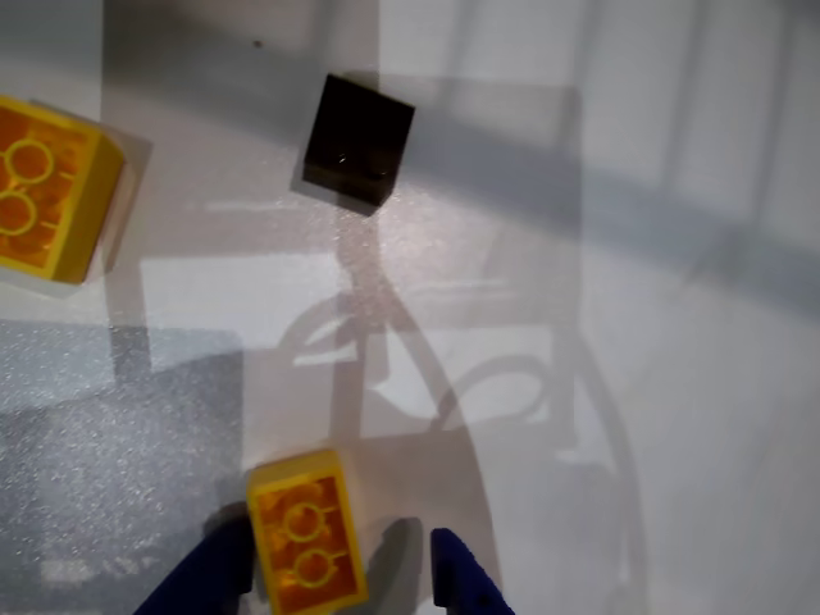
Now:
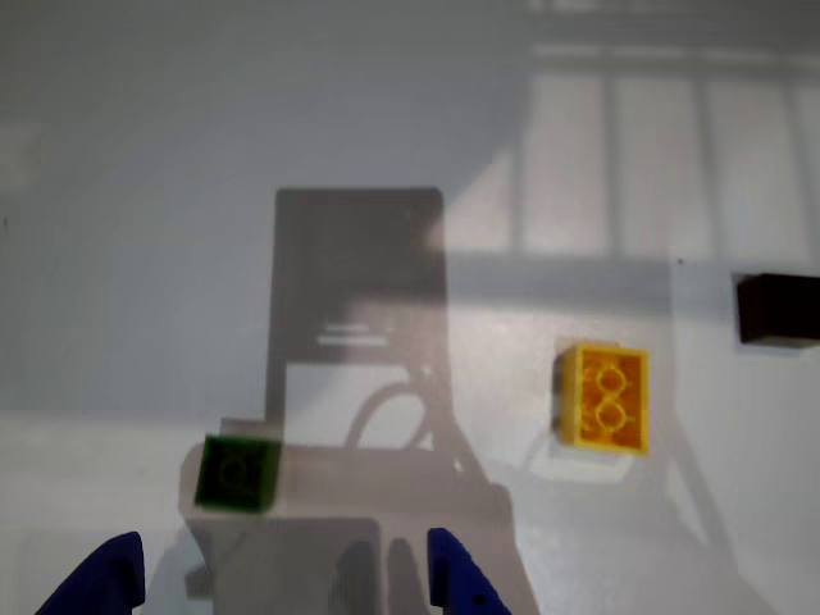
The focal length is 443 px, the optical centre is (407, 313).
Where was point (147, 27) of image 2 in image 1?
out of view
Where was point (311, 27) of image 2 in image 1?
out of view
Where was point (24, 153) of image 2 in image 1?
out of view
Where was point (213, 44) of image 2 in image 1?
out of view
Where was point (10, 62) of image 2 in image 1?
out of view
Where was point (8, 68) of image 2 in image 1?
out of view
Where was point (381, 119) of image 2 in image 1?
out of view
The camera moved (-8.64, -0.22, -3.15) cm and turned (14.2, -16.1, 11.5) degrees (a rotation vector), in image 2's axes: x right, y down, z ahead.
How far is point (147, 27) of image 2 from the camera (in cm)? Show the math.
Same point in image 1: out of view, so can't triangulate
Depth ≈ 15.8 cm
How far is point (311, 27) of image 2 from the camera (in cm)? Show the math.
Same point in image 1: out of view, so can't triangulate
Depth ≈ 15.2 cm
